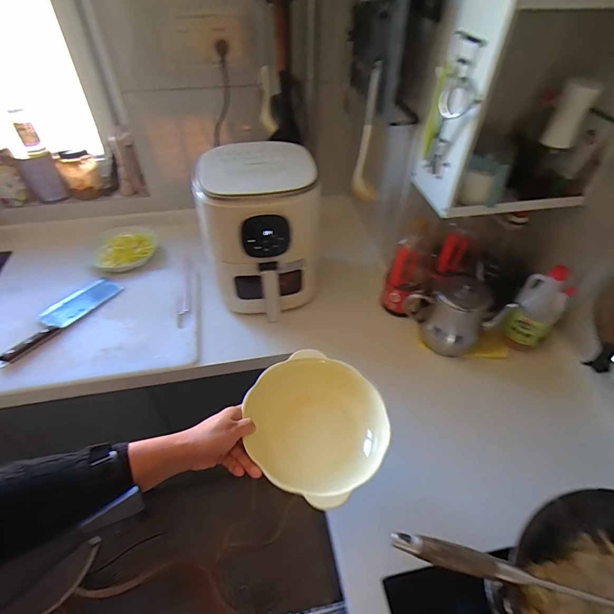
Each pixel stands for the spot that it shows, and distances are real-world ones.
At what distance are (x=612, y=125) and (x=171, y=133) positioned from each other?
3.607 feet

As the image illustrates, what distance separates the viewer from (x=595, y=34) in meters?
0.670

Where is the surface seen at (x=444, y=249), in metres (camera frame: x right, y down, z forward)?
(0.311, -0.131, 0.860)

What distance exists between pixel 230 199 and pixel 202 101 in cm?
52.0

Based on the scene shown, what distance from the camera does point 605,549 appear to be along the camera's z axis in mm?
526

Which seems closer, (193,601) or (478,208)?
(478,208)

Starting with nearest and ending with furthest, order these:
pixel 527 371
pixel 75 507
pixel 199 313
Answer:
pixel 75 507, pixel 527 371, pixel 199 313

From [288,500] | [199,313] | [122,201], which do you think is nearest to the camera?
[199,313]

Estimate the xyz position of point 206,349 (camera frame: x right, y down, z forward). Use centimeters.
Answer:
(-23.0, 9.9, 87.1)

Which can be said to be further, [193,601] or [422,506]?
[193,601]

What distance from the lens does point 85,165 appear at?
1.095m

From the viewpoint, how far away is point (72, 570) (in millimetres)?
1191

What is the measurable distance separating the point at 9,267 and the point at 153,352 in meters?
0.542

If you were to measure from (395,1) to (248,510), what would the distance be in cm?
148.2

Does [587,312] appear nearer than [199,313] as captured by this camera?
Yes

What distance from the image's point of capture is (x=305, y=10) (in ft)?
2.807

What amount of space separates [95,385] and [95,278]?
343 millimetres

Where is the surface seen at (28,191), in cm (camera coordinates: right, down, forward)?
(-80.7, -33.4, 110.2)

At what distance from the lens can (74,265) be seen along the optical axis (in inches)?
41.56

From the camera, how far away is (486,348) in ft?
2.878

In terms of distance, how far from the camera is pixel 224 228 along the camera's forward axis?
0.781 metres

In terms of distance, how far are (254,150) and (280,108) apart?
0.474 feet

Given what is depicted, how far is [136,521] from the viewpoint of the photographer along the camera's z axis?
1295 millimetres
